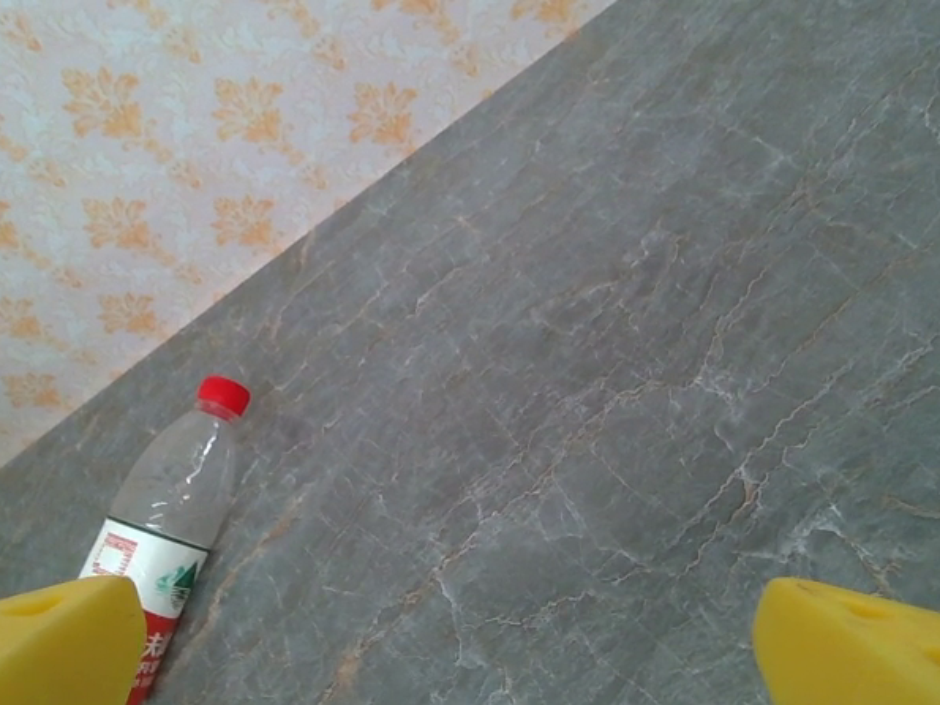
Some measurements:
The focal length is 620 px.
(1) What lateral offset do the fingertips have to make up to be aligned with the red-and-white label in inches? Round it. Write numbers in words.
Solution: left six inches
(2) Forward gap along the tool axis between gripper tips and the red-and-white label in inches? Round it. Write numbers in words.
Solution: seven inches
